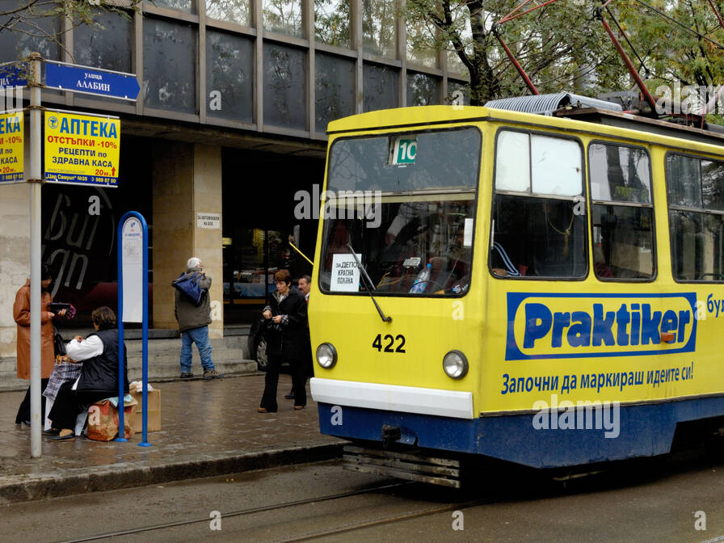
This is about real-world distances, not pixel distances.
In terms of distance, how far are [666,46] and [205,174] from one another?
9074mm

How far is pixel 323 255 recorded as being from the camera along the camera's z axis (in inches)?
352

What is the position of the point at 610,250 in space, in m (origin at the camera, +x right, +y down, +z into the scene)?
(2.04, -0.17, 8.69)

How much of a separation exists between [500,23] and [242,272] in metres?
12.7

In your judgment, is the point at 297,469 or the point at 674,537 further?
the point at 297,469

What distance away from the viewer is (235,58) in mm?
18239

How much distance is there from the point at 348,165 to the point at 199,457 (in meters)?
3.22

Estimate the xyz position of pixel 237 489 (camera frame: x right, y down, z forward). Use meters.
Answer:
(-1.10, 1.92, 9.30)

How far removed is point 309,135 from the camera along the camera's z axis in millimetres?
19424

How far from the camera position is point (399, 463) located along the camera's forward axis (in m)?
8.29

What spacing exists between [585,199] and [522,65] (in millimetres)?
8812

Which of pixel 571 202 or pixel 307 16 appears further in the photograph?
pixel 307 16

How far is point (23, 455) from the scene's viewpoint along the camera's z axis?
388 inches

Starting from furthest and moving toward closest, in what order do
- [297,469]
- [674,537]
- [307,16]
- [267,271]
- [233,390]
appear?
1. [267,271]
2. [307,16]
3. [233,390]
4. [297,469]
5. [674,537]

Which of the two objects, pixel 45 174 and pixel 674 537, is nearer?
pixel 674 537

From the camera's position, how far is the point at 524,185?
8.13 metres

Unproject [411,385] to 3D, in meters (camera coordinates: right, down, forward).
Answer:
(0.38, 0.87, 8.08)

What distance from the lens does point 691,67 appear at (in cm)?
1985

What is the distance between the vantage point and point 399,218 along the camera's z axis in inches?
329

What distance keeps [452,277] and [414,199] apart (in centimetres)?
74

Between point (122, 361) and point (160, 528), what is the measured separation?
3416 mm

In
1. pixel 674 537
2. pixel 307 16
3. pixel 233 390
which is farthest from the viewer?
pixel 307 16

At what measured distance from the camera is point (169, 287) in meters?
19.0
